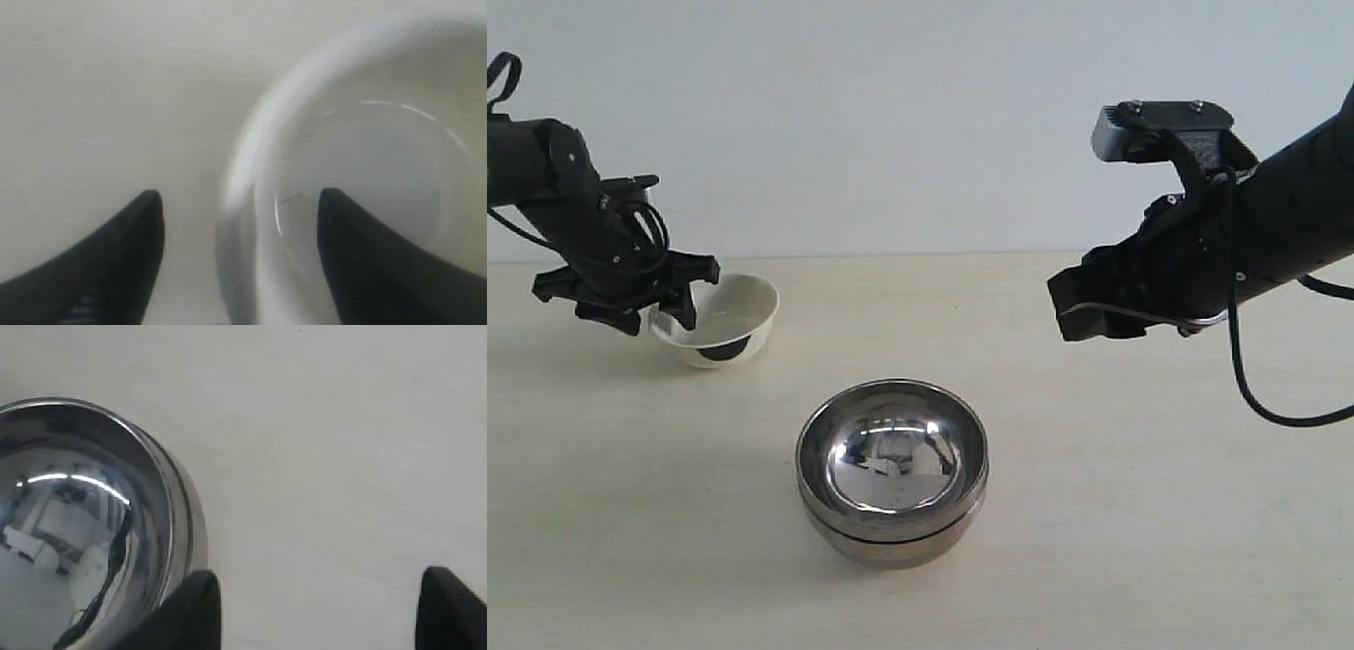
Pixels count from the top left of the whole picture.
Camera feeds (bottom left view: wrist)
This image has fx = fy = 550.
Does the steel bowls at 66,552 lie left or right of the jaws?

left

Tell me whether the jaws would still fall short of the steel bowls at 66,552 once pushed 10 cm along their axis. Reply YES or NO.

YES

